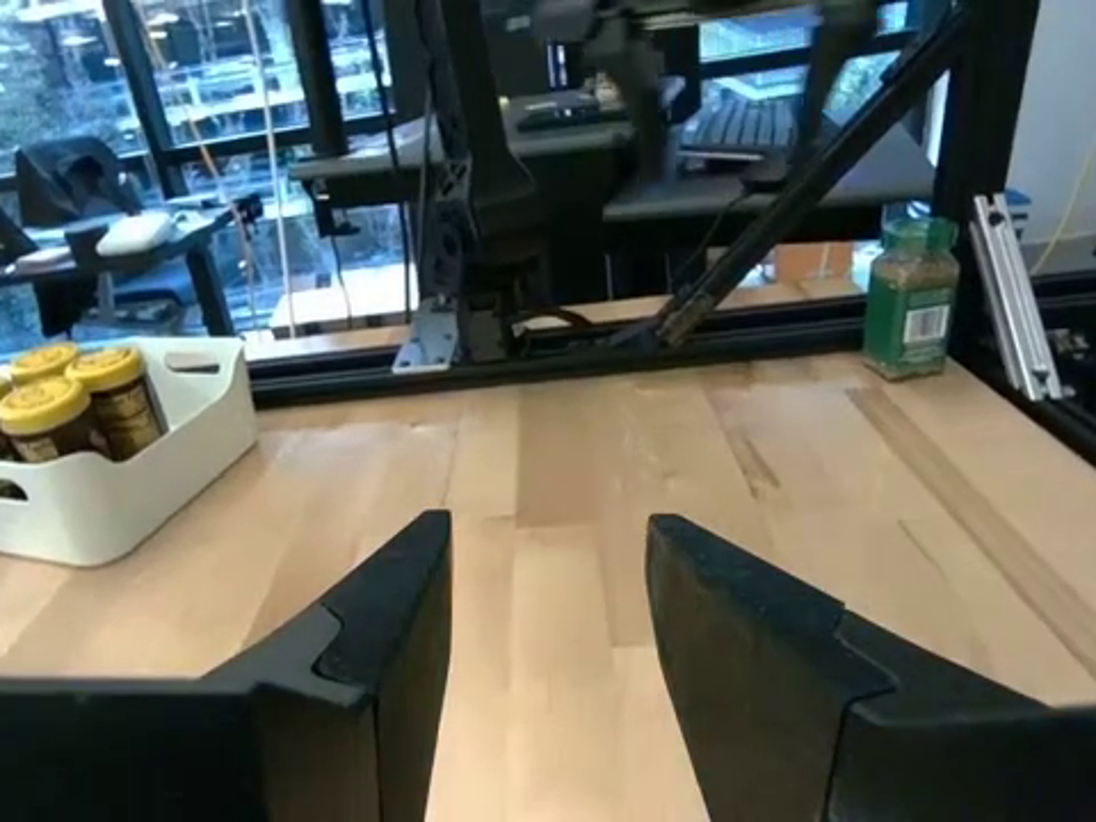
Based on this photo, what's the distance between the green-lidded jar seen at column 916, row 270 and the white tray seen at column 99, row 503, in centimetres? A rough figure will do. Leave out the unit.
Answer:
56
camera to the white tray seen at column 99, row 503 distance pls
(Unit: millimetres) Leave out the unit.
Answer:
454
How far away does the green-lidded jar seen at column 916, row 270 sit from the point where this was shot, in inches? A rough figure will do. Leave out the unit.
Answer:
20
